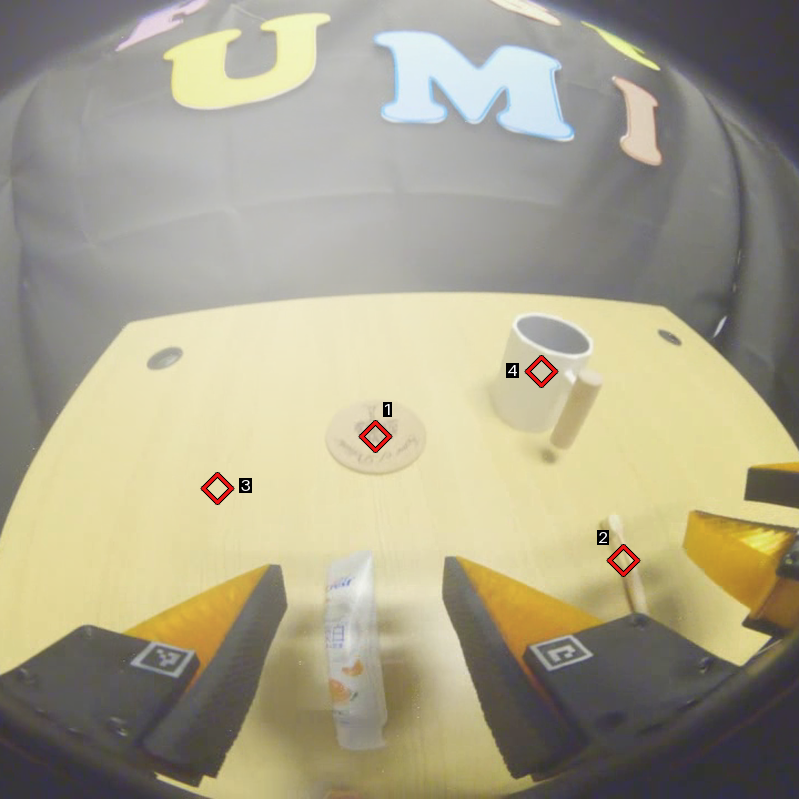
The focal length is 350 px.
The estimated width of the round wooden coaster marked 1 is 3.7 inches.
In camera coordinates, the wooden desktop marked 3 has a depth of 11.7 inches.
